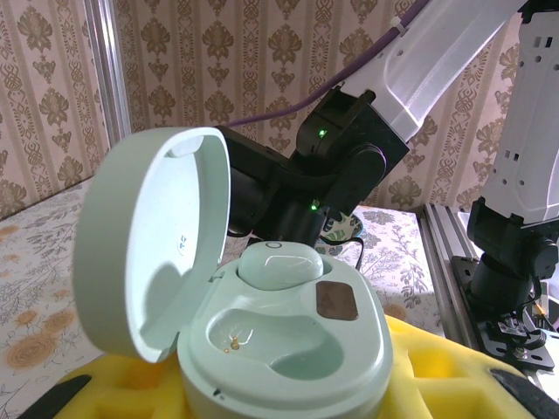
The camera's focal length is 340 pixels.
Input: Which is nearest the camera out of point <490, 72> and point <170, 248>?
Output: Point <170, 248>
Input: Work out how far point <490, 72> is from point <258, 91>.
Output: 438 mm
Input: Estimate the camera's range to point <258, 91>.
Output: 714 mm
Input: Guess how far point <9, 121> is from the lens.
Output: 579 mm
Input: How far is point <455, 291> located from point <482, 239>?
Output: 105 mm
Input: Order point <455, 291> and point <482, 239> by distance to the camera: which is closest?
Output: Point <482, 239>
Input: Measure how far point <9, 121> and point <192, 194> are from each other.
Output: 683 mm
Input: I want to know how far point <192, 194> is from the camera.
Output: 85 mm
